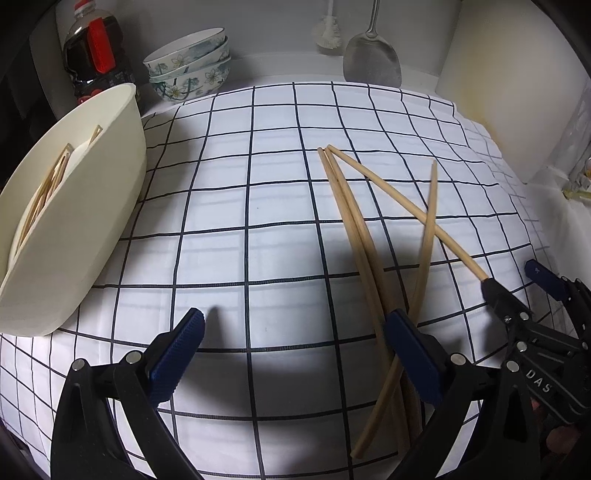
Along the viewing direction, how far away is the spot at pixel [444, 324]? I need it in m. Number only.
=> 0.117
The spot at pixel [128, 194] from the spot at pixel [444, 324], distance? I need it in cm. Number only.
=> 23.7
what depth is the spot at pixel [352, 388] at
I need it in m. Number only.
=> 0.101
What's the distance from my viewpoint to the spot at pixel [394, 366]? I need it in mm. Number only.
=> 102
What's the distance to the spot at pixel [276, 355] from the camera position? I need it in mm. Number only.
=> 110
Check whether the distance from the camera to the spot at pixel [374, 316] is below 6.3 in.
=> Yes
